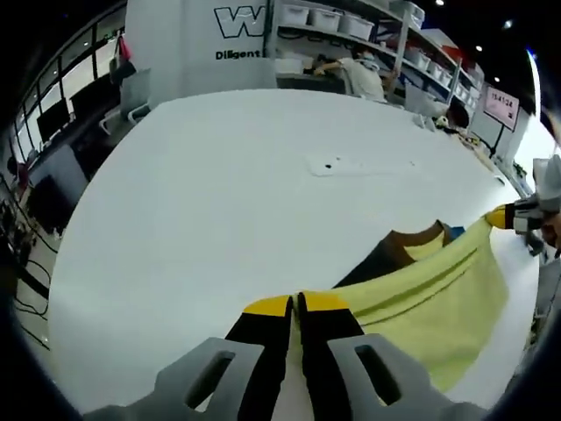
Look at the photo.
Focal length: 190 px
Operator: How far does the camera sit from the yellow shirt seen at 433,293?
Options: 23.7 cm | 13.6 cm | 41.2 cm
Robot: 13.6 cm
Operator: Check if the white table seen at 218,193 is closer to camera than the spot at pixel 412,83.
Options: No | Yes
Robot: Yes
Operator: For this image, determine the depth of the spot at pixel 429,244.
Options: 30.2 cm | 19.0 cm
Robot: 19.0 cm
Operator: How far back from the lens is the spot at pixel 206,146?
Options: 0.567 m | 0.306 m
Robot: 0.306 m
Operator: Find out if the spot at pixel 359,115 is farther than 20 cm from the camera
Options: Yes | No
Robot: Yes
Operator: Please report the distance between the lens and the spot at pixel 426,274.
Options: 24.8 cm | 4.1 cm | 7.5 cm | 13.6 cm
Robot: 13.6 cm
